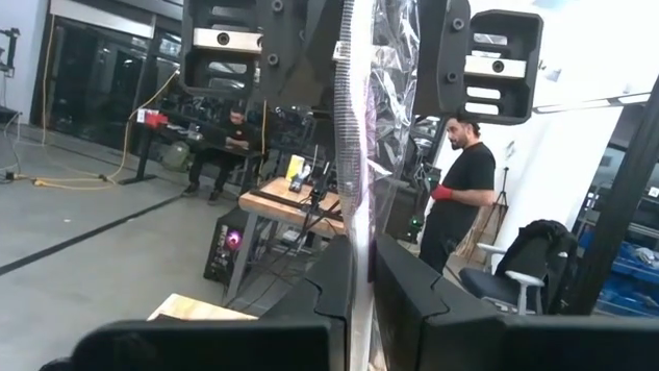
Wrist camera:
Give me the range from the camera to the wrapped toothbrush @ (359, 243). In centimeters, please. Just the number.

10.2

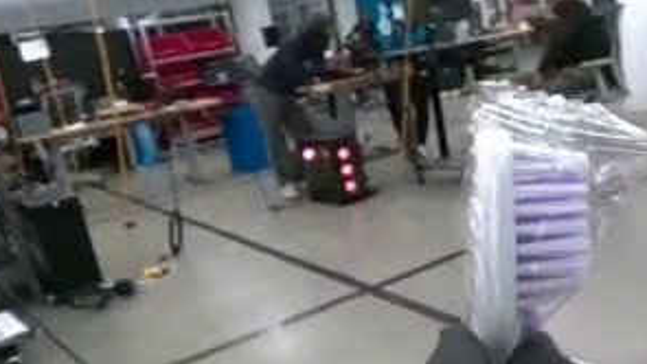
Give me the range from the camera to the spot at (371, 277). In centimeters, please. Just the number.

347.0

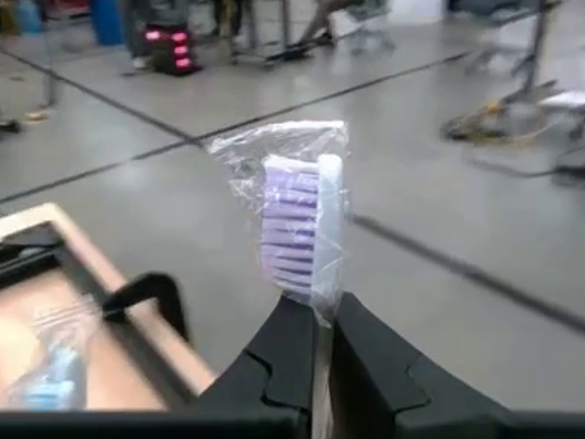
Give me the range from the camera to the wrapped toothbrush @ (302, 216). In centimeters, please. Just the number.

9.9

